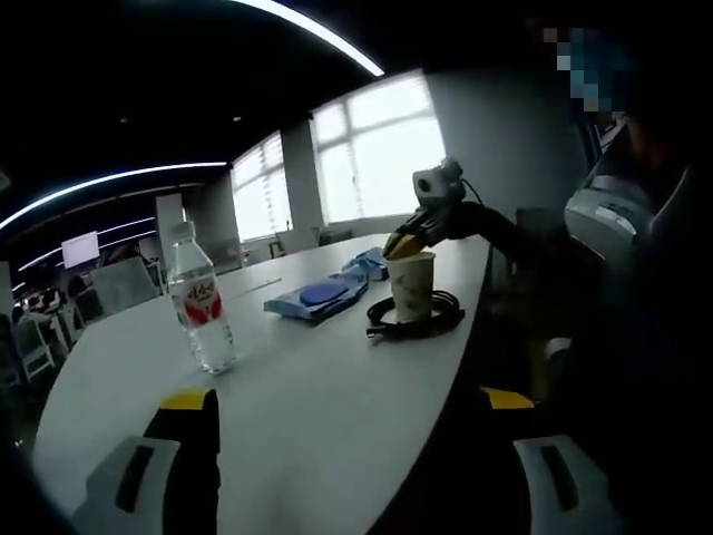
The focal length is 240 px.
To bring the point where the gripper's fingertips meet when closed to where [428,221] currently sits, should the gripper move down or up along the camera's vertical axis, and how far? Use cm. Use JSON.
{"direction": "up", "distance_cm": 14.6}

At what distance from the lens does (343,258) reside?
3.220 feet

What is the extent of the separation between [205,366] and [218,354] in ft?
0.078

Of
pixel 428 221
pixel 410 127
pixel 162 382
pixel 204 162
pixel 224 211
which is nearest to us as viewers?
pixel 162 382

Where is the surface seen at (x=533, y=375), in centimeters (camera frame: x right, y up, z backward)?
(109.1, -55.7, -105.5)

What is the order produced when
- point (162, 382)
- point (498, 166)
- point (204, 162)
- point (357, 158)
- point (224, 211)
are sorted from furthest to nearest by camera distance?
point (224, 211) > point (204, 162) > point (357, 158) > point (498, 166) > point (162, 382)

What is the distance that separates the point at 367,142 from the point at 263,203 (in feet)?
7.409

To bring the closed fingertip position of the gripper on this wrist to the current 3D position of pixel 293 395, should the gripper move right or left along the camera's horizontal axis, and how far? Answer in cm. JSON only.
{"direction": "left", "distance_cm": 5.3}

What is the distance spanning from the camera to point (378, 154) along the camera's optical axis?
8.382 feet

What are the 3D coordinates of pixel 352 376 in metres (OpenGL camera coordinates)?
(-0.002, -0.089, -0.217)

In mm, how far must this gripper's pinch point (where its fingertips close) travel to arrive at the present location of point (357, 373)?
102

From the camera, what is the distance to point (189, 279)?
0.662 ft

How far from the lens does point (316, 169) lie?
3.030 meters

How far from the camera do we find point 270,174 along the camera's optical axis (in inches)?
142.08

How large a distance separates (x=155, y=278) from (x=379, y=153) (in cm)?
304.2

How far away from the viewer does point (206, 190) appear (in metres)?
4.760

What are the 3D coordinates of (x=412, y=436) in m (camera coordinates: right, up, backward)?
(0.040, -0.105, -0.135)

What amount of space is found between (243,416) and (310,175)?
11.228 feet

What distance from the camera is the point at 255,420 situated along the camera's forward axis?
0.533 ft

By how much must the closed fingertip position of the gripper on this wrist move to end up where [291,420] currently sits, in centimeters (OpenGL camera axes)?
(-4.8, -6.0, -3.8)

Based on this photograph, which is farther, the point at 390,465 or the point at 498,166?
the point at 498,166

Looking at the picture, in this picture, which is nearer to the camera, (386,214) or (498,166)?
(498,166)

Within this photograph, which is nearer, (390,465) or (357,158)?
(390,465)

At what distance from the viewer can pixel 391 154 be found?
8.107 ft

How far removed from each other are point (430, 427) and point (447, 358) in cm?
9.2

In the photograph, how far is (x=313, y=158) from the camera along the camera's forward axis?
299.9cm

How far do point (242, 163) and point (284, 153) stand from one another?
140.7 centimetres
